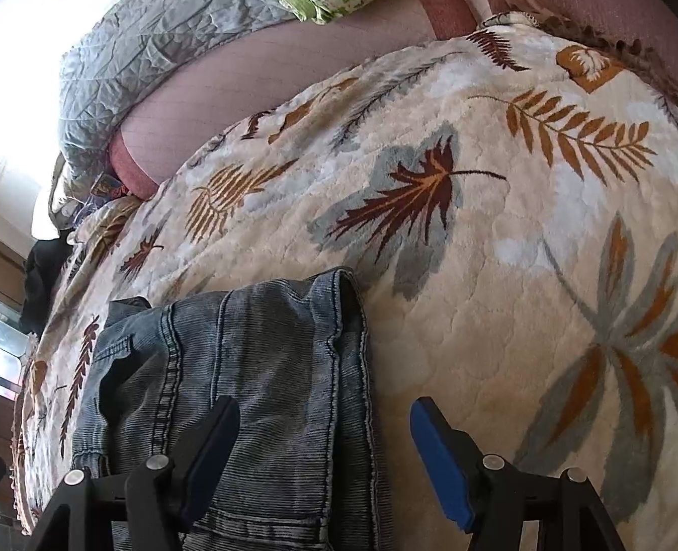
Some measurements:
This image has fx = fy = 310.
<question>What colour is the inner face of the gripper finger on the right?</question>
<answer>The inner face of the right gripper finger is blue.</answer>
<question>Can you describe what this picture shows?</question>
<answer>A gripper reaches over a bed with a leaf-patterned cover, where a folded grey denim garment lies, with more bedding piled behind it.</answer>
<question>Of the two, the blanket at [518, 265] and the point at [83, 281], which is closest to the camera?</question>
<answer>The blanket at [518, 265].</answer>
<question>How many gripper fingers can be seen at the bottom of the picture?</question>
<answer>Two fingers</answer>
